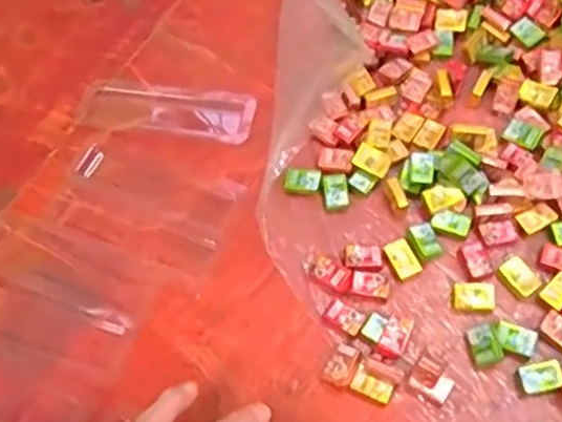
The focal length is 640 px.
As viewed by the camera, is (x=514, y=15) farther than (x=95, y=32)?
No

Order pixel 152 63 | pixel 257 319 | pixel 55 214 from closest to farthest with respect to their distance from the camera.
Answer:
pixel 257 319 → pixel 55 214 → pixel 152 63

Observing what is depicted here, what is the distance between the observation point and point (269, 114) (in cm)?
49.2

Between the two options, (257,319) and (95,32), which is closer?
(257,319)

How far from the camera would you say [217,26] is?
1.845ft

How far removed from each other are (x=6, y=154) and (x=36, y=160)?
0.025m

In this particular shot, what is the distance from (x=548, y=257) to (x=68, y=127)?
37.3cm

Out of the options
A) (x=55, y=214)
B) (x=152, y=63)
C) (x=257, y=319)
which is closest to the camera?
(x=257, y=319)

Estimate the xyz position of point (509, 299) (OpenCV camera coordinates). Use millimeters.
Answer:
(151, 59, 418)

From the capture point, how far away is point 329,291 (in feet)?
1.400

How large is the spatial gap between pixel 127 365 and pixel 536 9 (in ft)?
1.332

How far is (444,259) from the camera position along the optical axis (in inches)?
17.11

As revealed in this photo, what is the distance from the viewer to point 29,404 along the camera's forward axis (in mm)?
409

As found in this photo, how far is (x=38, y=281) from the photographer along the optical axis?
1.496ft

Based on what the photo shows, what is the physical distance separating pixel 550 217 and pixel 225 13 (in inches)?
12.85

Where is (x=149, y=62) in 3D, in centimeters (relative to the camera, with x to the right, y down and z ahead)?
(-11.1, -12.6, 54.6)

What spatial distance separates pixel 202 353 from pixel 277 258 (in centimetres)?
7.8

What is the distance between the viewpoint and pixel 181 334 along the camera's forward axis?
0.425 meters

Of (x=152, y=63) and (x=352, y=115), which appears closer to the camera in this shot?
(x=352, y=115)

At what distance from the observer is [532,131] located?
46.2cm

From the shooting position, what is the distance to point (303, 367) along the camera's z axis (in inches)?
16.10

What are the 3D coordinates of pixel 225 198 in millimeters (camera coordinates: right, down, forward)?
(-41, -9, 473)

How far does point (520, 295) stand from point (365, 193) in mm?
125
